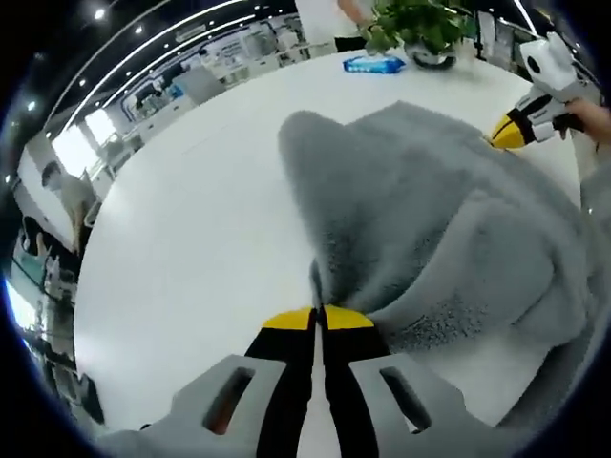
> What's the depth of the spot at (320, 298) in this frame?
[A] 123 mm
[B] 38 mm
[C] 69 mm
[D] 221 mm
A
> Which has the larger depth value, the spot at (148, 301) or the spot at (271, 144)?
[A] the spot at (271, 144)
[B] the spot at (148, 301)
A
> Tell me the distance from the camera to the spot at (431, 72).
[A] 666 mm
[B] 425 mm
B
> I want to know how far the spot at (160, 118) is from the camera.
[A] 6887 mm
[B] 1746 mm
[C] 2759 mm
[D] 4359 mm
B
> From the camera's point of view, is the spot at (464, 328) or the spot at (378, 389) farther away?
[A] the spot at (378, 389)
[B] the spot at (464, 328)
B
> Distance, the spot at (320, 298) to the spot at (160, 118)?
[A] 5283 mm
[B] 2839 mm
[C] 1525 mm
B
